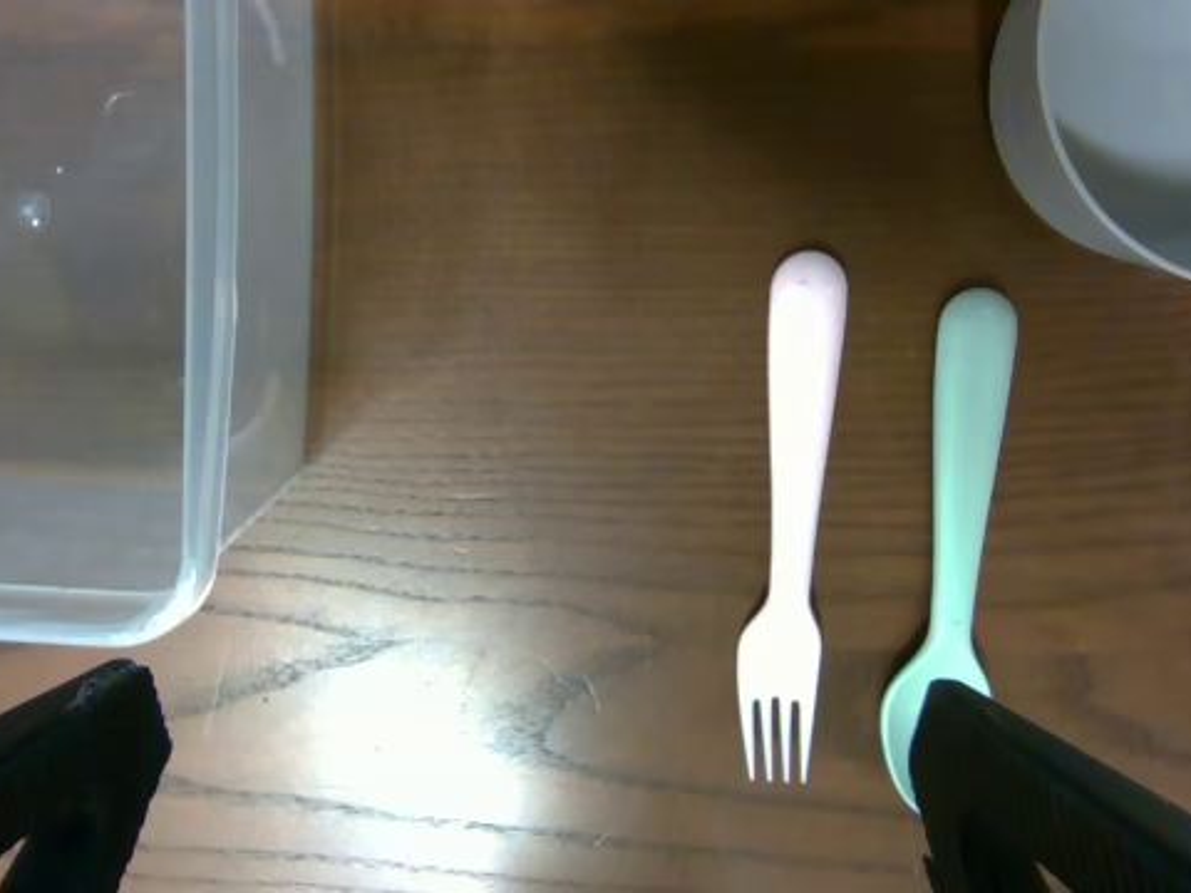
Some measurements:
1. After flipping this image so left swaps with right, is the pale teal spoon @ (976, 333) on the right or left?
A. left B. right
A
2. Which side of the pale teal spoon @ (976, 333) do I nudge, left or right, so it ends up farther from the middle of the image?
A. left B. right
A
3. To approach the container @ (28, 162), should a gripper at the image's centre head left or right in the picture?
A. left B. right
A
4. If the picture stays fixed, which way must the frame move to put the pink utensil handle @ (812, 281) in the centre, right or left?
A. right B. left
A
